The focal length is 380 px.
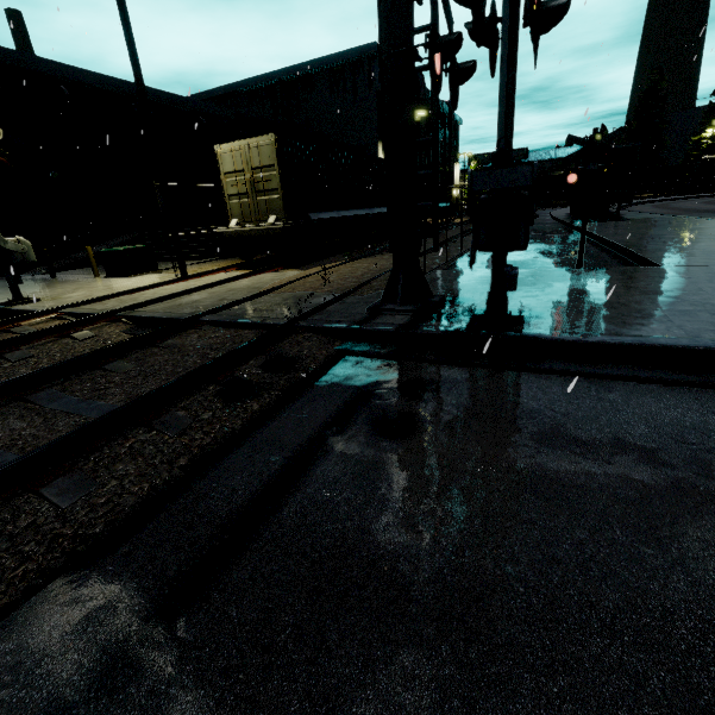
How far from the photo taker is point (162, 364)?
5.22 metres

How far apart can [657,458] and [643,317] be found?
119 inches

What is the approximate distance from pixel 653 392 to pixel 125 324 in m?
8.67

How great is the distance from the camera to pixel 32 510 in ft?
8.71

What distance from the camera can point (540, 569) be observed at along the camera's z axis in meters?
2.08

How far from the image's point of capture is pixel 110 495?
2821 millimetres

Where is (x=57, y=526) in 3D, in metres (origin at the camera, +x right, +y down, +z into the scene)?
(-2.02, 1.13, 2.56)

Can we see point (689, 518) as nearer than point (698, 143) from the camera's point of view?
Yes

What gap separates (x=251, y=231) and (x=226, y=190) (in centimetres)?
181

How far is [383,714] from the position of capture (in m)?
1.54

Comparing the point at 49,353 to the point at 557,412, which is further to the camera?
the point at 49,353

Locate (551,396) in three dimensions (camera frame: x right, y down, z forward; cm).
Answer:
(192, 39, 381)

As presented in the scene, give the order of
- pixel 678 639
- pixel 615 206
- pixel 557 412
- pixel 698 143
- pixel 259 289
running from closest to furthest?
pixel 678 639, pixel 557 412, pixel 259 289, pixel 615 206, pixel 698 143

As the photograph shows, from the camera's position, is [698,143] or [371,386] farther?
[698,143]

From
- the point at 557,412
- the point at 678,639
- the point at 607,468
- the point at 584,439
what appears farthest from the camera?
the point at 557,412

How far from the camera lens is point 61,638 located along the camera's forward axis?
6.27ft

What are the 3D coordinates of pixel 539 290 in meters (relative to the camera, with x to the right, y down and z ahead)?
(3.29, -1.21, 6.92)

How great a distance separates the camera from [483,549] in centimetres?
222

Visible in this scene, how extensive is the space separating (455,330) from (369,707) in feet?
13.6

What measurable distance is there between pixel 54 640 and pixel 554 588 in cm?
253

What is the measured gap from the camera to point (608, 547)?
2168 mm

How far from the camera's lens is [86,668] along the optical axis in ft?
5.82

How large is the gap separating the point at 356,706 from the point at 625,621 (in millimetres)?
1279
